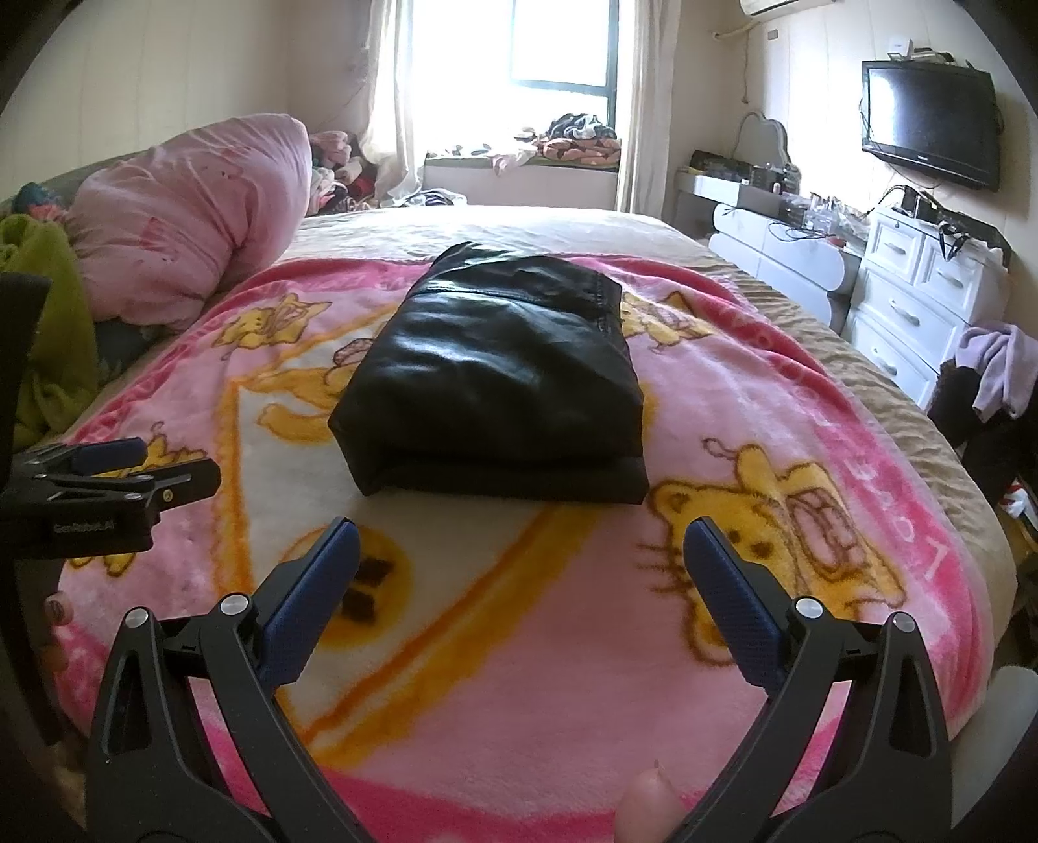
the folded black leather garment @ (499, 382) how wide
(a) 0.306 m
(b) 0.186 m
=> (b) 0.186 m
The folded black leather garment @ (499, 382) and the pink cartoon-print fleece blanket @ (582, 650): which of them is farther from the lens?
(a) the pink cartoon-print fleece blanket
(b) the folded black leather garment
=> (b) the folded black leather garment
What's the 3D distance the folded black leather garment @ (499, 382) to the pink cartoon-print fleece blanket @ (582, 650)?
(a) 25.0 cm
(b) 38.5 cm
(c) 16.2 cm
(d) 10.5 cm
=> (c) 16.2 cm
